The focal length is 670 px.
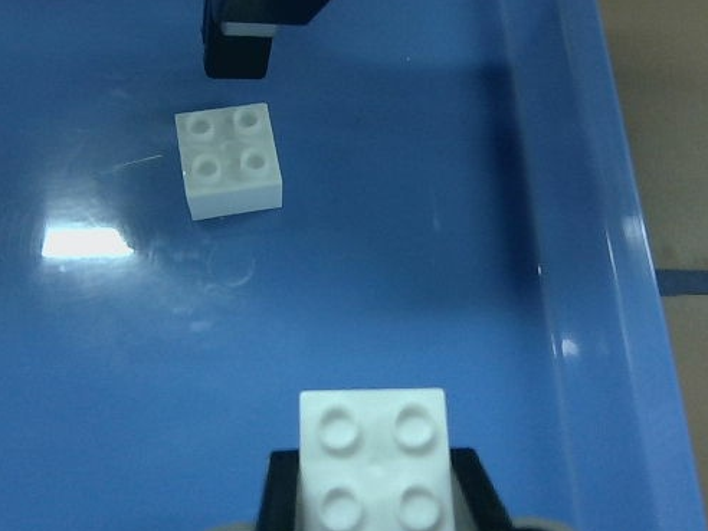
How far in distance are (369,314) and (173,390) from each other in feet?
0.226

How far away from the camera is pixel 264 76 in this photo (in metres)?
0.233

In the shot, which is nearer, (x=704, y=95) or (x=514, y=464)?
(x=514, y=464)

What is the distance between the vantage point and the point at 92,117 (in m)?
0.242

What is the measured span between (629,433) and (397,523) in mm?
94

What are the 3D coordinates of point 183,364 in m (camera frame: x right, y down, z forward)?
(-0.055, 0.032, 0.216)

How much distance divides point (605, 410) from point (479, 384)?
3.8 centimetres

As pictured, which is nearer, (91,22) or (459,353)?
(459,353)

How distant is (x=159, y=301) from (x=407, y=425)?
0.111m

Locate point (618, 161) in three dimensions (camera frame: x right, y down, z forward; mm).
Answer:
(86, -34, 223)

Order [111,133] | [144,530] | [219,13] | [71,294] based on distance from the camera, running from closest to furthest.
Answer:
[219,13] < [144,530] < [71,294] < [111,133]

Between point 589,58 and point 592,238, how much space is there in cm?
6.6

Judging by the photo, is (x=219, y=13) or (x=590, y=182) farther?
(x=590, y=182)

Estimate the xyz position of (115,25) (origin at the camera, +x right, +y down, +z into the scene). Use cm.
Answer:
(-9.3, -9.4, 25.7)

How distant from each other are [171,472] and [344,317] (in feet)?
0.241

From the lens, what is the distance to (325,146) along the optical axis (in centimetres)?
24.8

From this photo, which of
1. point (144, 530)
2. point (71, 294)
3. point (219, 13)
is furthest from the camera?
point (71, 294)

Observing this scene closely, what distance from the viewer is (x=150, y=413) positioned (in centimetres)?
20.9

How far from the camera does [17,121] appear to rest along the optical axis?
0.782 feet

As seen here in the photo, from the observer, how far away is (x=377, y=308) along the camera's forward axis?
0.229m

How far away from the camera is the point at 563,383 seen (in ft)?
0.736

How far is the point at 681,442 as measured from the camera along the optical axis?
193mm

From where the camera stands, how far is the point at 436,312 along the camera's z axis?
0.231 metres
